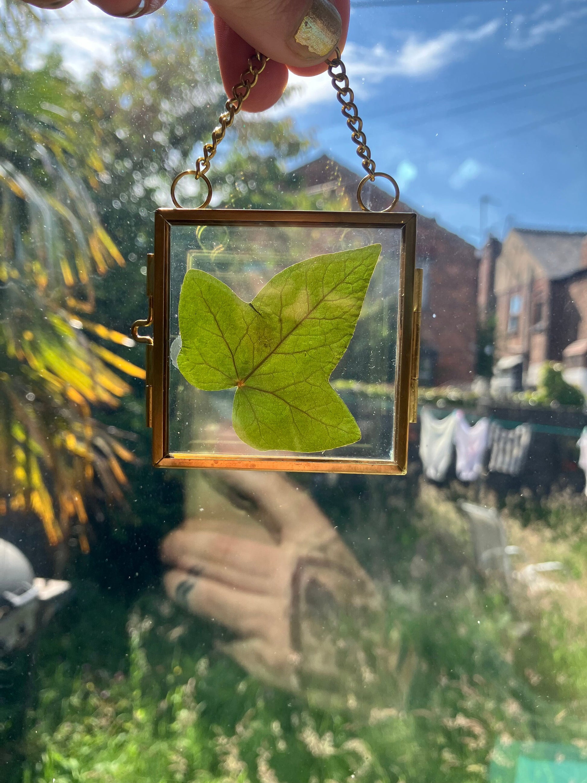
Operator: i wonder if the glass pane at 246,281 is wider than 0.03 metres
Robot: yes
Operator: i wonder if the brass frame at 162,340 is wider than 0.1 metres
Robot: no
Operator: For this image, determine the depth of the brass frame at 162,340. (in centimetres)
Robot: 18.3 centimetres
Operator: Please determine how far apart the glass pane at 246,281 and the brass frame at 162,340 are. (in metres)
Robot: 0.028 metres
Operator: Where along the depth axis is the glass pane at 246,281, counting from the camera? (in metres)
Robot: 0.183 metres
